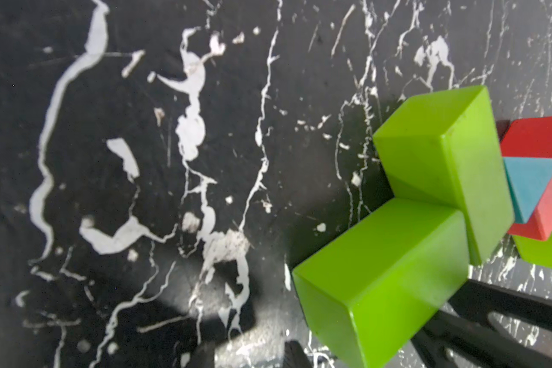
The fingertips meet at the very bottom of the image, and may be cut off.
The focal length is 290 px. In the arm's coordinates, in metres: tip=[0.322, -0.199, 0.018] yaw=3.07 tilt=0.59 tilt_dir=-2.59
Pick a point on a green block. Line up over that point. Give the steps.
Green block: pixel (444, 218)
Going straight down, the gripper lands at: (239, 345)
Offset right in the picture ≈ 0.065 m
Offset up in the picture ≈ 0.042 m
Picture right, in the arm's axes = (cos(yaw), sin(yaw)) = (cos(3.07), sin(3.07)) = (-0.997, 0.072)
Picture up, in the arm's axes = (-sin(yaw), cos(yaw)) = (-0.072, -0.997)
Move = offset right × picture right + offset up × picture up = 0.065 × (-0.997, 0.072) + 0.042 × (-0.072, -0.997) = (-0.068, -0.037) m
Target = tip + move = (0.322, -0.199) + (-0.068, -0.037) = (0.254, -0.236) m
Distance to move = √((-0.068)² + (-0.037)²) = 0.077 m
Lined up before the move (within 0.02 m)? 0.077 ≥ 0.02, so no
